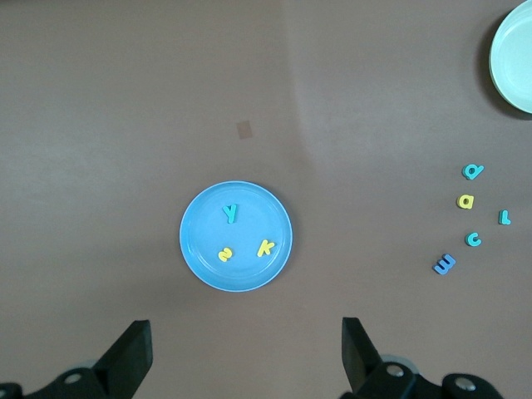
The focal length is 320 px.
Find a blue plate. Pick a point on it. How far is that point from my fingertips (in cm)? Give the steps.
Where the fingertips would meet: at (248, 324), depth ≈ 16.4 cm
Blue plate: at (222, 240), depth ≈ 58.6 cm
Ahead = object depth - fingertip depth = 58.6 - 16.4 = 42.2 cm
Right of the fingertips ≈ -7.4 cm
Down from the fingertips ≈ 0.6 cm
Total distance = √(ahead² + right² + down²) = √(42.2² + (-7.4)² + 0.6²) = 42.8 cm
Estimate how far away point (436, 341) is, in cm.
60.8
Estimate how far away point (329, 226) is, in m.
0.589
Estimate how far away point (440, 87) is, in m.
0.567
